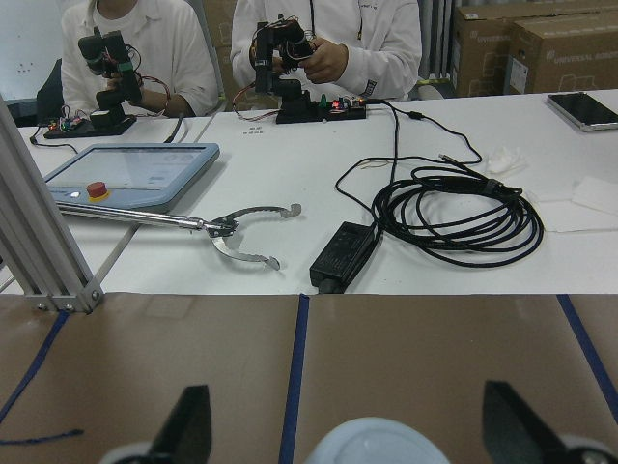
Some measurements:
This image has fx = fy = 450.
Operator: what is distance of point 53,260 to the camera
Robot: 41.1 cm
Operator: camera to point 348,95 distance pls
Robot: 132.1 cm
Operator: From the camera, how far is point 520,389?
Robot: 34.3 cm
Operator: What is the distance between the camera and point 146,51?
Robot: 133.3 cm
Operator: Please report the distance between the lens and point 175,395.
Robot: 36.9 cm
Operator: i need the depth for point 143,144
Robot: 88.9 cm
